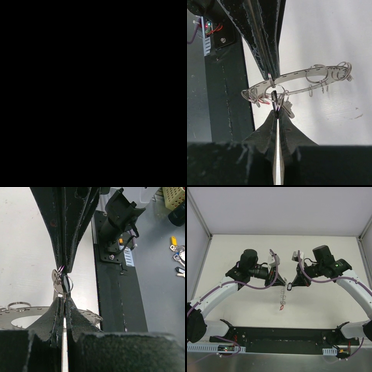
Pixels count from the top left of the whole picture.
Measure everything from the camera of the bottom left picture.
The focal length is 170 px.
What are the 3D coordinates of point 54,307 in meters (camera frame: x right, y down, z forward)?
(-0.026, 0.019, 0.111)

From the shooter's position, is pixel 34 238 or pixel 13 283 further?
pixel 34 238

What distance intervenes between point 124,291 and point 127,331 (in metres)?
0.11

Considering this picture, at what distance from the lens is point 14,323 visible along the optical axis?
33.1 centimetres

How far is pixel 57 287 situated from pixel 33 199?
16.99 inches

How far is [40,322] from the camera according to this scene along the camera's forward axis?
0.08 meters

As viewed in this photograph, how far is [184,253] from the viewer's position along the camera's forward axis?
2.181 ft

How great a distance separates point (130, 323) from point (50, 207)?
0.38m

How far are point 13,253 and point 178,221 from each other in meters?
0.64

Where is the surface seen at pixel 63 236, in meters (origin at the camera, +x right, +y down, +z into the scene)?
(-0.025, -0.036, 0.138)

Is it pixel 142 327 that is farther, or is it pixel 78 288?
pixel 142 327

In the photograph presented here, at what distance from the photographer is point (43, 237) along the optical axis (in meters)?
0.44

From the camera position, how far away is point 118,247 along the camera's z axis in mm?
533

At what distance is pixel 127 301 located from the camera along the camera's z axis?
1.535ft

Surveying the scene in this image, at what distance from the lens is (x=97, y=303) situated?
43.4 centimetres

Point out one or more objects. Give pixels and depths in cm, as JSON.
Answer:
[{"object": "key", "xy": [66, 283], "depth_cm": 16.1}]

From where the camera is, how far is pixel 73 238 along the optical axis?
0.456ft

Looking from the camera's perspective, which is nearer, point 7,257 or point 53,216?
point 53,216
